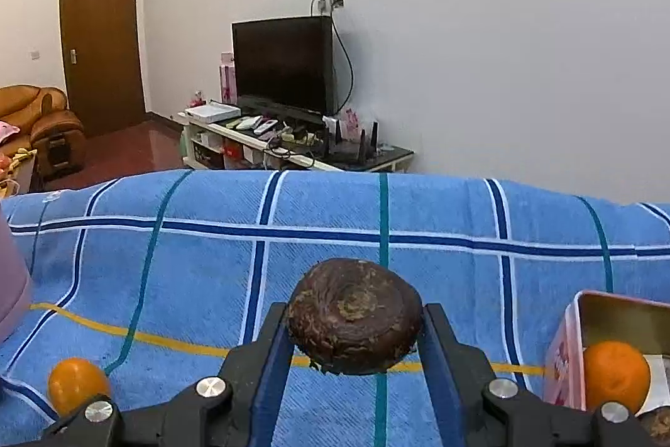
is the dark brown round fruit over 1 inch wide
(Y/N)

Y

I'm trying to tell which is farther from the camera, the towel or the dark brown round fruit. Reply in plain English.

Between the towel and the dark brown round fruit, the greater distance from the camera belongs to the towel.

